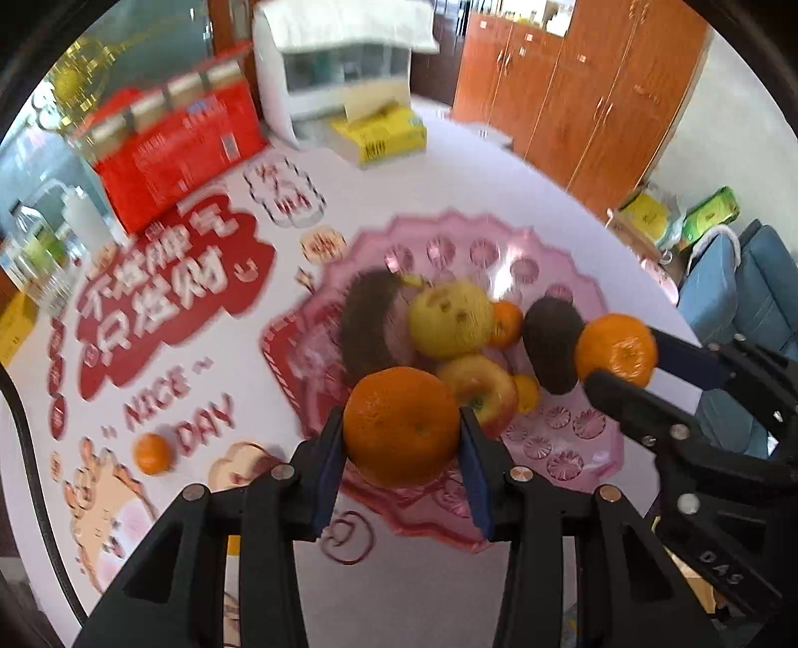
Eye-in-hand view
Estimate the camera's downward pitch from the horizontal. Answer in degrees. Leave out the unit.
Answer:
60
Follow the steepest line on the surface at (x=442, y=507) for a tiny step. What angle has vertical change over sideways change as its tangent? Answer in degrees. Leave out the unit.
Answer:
51
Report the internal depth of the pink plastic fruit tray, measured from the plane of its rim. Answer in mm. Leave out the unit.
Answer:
63
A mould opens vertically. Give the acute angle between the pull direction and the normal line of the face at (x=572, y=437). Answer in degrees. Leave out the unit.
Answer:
43
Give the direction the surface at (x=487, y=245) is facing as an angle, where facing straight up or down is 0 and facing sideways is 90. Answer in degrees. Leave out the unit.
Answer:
47
